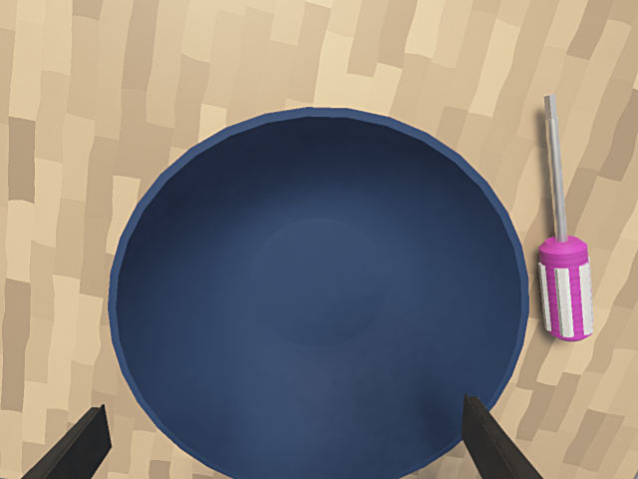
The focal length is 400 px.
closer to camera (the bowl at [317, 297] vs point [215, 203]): point [215, 203]
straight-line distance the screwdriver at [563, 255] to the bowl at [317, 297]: 11.3 cm
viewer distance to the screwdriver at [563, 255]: 17.6 cm
